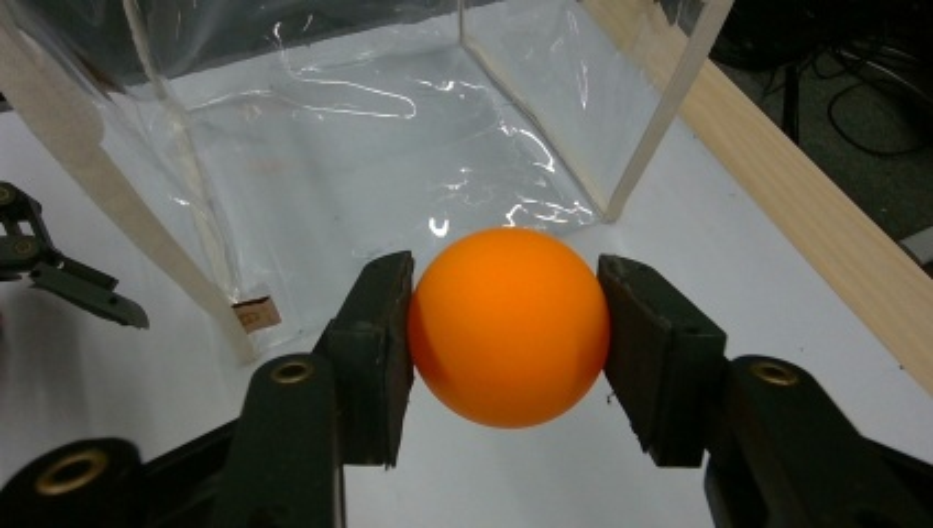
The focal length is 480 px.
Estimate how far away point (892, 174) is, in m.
1.227
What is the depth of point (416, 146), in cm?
34.3
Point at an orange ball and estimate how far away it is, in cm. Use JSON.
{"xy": [507, 326], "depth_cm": 8.1}
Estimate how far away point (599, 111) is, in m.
0.372
